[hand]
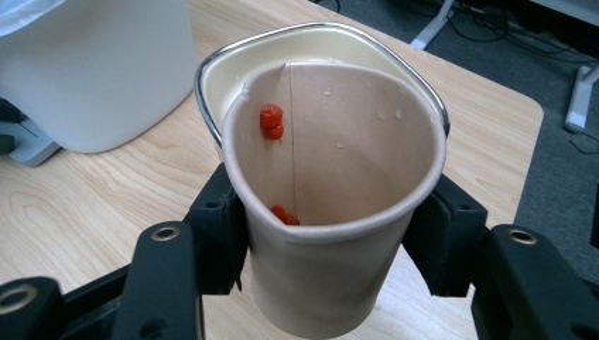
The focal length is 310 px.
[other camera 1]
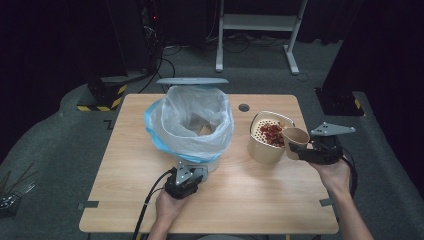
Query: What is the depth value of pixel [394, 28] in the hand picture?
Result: about 1625 millimeters
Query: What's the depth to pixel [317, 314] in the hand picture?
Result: about 87 millimeters
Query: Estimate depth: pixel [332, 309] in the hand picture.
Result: about 86 millimeters
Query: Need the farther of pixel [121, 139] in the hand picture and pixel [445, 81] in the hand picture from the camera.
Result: pixel [445, 81] in the hand picture
